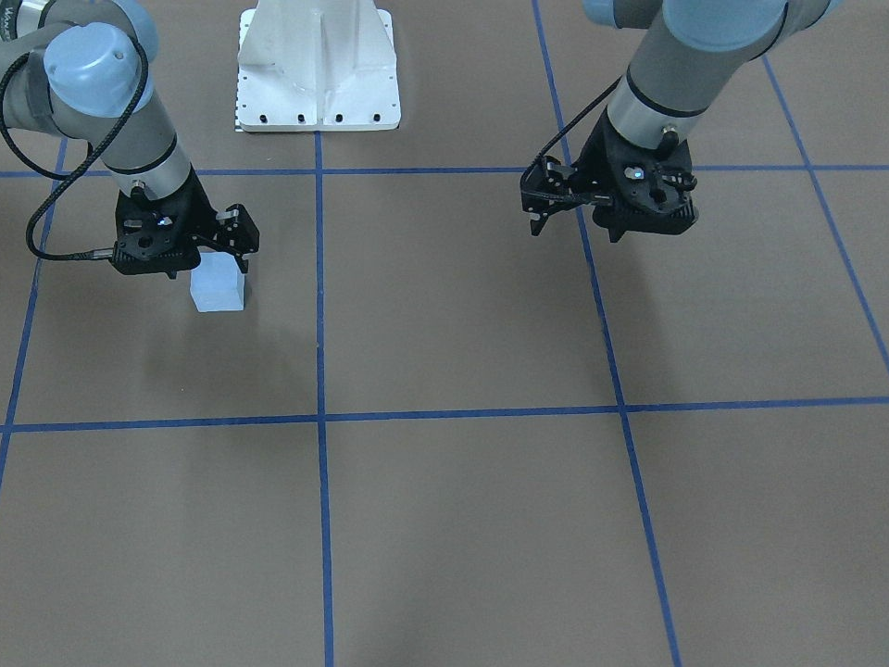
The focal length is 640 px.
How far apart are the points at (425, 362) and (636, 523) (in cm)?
33.3
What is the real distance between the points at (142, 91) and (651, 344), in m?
0.726
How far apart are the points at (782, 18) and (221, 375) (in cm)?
68.9
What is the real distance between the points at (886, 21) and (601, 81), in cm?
59.4
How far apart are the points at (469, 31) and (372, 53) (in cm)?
20.2
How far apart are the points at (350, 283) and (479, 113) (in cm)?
39.3
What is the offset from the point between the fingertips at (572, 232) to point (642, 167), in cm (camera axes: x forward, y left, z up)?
-16.9, -0.6, 2.9
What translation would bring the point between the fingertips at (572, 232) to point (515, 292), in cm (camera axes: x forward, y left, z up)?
19.7, 2.0, -5.4
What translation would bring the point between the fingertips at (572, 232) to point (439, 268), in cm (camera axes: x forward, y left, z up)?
20.4, 12.9, -1.9
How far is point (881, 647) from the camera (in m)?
0.753
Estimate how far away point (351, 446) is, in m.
0.819
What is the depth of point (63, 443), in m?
0.807
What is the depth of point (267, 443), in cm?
81.6
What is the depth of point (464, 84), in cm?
108.6
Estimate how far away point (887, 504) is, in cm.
81.9
